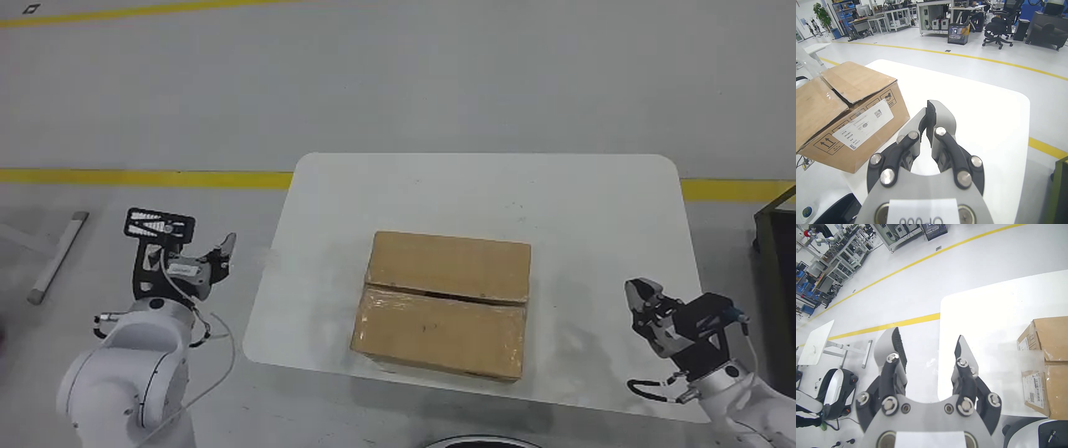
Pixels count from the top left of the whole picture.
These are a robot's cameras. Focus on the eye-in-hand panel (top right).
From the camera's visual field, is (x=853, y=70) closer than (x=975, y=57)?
Yes

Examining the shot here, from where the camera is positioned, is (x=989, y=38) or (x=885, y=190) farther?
(x=989, y=38)

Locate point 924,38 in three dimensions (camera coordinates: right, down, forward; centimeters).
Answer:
(-12.2, -218.0, 314.1)

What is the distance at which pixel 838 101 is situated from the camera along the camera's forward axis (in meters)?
0.213

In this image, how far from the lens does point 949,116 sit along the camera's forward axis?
0.332ft

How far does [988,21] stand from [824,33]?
6.916 meters

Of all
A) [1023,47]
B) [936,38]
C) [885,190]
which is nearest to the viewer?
[885,190]

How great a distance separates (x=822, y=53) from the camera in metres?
3.450

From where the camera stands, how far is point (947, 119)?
10.0 cm

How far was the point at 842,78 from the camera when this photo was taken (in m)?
0.285

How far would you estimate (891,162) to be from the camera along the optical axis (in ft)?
0.210

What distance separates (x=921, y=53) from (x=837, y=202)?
263.7 centimetres

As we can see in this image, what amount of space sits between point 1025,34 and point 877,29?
5484 millimetres

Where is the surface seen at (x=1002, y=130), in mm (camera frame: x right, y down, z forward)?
(230, 69, 308)

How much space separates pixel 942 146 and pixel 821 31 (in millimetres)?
7163

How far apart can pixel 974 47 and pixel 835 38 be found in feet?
20.486

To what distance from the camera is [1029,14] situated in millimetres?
2329

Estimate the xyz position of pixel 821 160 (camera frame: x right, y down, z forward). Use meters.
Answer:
(-0.215, 0.106, 0.189)

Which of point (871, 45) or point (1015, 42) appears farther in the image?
point (871, 45)

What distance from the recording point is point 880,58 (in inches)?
94.97

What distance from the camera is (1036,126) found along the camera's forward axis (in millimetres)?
922

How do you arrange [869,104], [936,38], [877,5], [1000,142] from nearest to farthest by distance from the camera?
1. [869,104]
2. [1000,142]
3. [936,38]
4. [877,5]

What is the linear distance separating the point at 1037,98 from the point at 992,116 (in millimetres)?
1412
